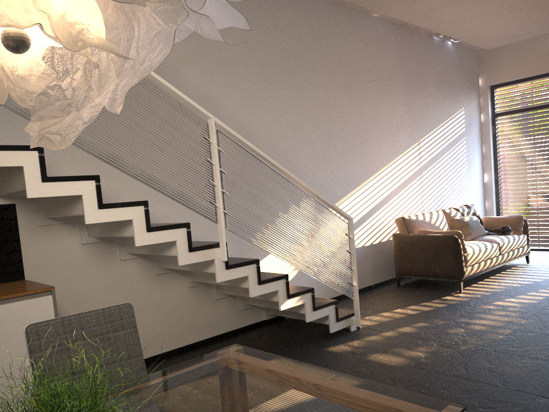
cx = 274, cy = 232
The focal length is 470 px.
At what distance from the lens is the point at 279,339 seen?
4.37m

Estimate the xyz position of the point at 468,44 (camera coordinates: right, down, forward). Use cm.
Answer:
(323, -313, 791)

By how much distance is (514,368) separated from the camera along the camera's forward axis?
3270 millimetres

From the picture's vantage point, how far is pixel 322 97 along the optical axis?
18.1 feet

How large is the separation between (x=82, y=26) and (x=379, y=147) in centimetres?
568

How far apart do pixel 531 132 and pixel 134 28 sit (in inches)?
333

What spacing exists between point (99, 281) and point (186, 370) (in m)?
2.23

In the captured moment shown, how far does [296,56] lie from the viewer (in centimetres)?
522

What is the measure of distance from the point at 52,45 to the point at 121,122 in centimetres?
184

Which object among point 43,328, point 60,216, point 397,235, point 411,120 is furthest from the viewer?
point 411,120

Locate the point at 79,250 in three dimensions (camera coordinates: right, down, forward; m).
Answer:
(-1.48, 0.14, 3.60)

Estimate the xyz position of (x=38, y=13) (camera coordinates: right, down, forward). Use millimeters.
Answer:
(-448, -415, 900)

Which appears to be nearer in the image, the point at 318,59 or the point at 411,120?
the point at 318,59

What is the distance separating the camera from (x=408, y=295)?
5648 mm

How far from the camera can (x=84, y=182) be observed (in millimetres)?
2734

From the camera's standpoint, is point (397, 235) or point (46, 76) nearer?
point (46, 76)

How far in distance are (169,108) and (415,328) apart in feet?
9.50

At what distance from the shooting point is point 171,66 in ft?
13.6

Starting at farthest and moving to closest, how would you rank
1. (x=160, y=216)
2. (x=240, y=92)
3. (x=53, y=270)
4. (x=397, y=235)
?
(x=397, y=235) > (x=240, y=92) > (x=160, y=216) > (x=53, y=270)

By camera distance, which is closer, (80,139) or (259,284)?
(80,139)

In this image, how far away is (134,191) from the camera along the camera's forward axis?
12.8 ft

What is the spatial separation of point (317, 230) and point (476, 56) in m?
6.15

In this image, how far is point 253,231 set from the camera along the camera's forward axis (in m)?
3.54
